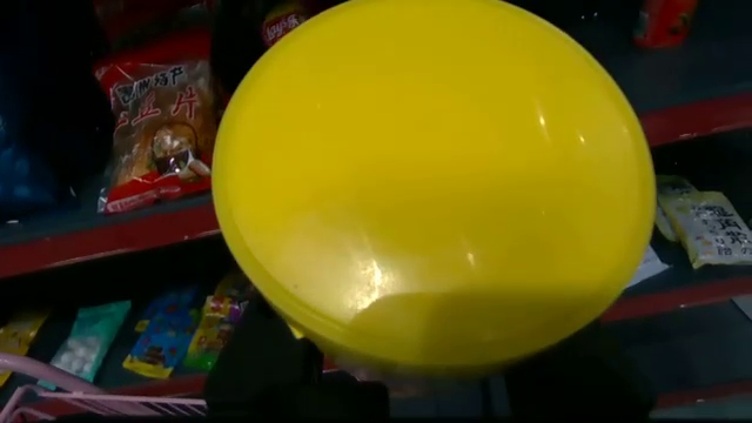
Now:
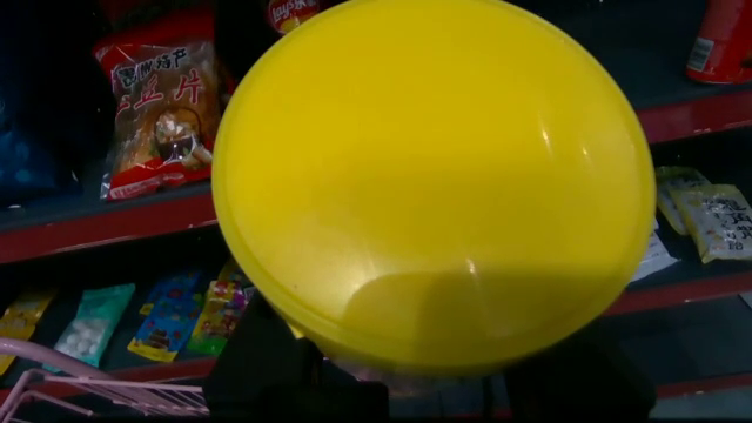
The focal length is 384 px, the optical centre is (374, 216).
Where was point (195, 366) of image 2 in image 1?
[190, 381]
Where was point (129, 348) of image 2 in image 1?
[124, 365]
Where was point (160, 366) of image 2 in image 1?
[155, 382]
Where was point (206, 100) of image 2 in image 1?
[202, 115]
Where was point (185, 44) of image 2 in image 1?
[182, 62]
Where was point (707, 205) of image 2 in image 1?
[695, 211]
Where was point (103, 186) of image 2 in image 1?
[101, 200]
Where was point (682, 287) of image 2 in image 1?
[674, 292]
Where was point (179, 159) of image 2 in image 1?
[175, 172]
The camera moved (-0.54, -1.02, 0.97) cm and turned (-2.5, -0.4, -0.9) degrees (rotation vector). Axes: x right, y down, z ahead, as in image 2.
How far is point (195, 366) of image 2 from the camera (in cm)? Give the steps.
Match in image 1: (190, 381)
Lens distortion: small
Corrected for the turn = (190, 381) rotated by (2.5, 0.4, 0.9) degrees = (194, 358)
Parallax in y = 358 - 366 = -8 px, too small to triangulate
Depth ~ 76.4 cm
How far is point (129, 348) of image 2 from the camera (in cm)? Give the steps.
Match in image 1: (124, 365)
Lens distortion: small
Corrected for the turn = (124, 365) rotated by (2.5, 0.4, 0.9) degrees = (129, 342)
Parallax in y = 342 - 348 = -6 px, too small to triangulate
Depth ~ 78.0 cm
